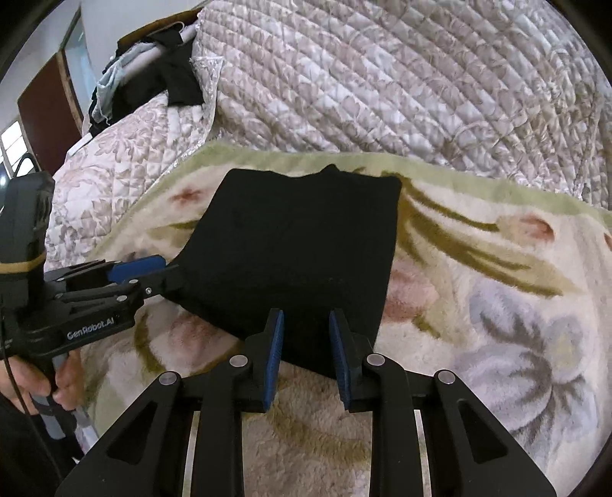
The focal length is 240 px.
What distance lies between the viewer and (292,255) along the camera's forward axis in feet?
0.606

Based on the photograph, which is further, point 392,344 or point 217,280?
point 217,280

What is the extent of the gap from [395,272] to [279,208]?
0.399 feet

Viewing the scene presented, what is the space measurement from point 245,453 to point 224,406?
0.293 feet

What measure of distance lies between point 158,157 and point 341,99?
35.2cm

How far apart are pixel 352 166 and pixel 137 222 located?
336 mm

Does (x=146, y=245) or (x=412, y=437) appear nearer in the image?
(x=412, y=437)

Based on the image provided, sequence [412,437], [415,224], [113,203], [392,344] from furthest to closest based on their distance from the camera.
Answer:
[113,203], [415,224], [392,344], [412,437]

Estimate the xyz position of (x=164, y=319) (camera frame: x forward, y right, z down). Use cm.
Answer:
(19.0, -13.3, 6.0)

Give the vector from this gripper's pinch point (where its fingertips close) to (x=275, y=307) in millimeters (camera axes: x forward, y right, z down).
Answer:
(34, -21, 0)

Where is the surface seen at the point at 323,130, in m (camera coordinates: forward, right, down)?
(0.371, 0.033, -0.222)

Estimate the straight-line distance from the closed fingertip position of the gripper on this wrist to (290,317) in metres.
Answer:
0.030

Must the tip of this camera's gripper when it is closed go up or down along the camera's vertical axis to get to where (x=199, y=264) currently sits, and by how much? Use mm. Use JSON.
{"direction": "up", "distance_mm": 29}

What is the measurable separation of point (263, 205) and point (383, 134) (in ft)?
0.813

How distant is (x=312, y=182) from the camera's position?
0.237 metres

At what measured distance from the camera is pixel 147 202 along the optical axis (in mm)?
324

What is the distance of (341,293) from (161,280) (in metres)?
0.131

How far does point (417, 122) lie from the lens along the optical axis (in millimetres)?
297

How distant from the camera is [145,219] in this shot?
29.7cm

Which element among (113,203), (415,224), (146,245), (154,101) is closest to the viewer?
(415,224)

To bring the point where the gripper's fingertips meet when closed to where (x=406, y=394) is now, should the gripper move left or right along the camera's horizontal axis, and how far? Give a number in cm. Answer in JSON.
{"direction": "right", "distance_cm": 3.0}

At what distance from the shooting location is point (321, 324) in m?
0.150

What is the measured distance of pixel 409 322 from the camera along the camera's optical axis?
0.500 ft

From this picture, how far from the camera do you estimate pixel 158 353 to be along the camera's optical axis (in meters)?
0.163

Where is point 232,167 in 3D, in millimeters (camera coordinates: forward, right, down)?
(382, -127, -158)

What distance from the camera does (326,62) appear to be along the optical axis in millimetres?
300

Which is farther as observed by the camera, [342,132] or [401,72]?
[342,132]
